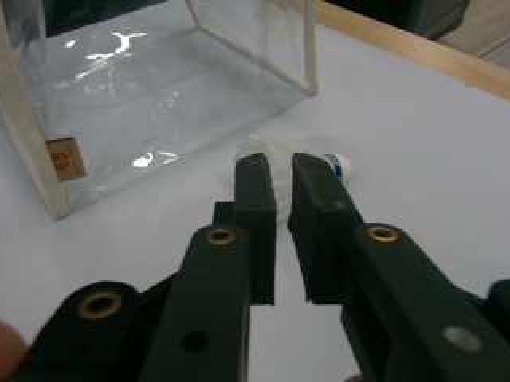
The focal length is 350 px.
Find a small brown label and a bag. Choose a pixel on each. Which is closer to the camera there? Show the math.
Small brown label: at (62, 161), depth ~ 22.4 cm
Bag: at (139, 72), depth ~ 37.3 cm
Compare the depths: 22.4 < 37.3
Answer: small brown label
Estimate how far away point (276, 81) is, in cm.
34.8
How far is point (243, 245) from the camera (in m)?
0.070
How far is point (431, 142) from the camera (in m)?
0.284
